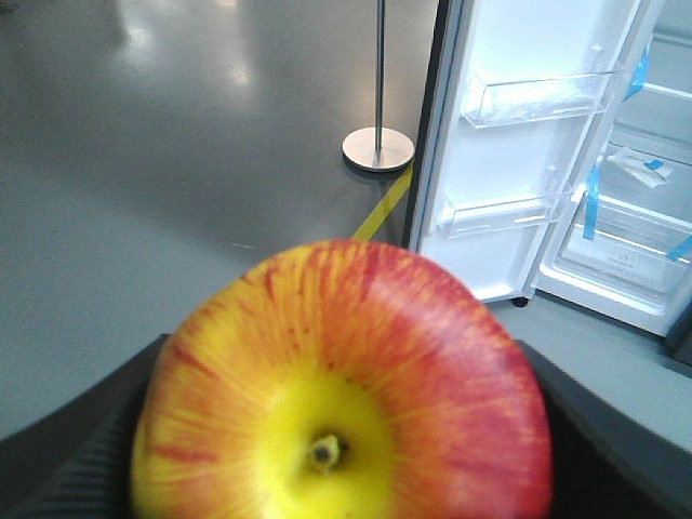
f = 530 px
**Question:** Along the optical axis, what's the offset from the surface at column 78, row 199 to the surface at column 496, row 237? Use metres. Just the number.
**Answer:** -0.55

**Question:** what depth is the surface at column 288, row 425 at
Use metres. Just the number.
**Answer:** 0.09

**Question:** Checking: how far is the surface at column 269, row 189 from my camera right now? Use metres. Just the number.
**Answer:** 1.90

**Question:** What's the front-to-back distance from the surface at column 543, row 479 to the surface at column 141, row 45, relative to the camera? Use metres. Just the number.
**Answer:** 2.61

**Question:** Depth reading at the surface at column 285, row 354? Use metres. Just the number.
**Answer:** 0.09

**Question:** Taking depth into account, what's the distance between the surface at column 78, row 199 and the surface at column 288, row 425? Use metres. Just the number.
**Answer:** 1.97

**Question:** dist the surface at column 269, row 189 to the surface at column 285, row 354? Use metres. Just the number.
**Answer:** 1.83

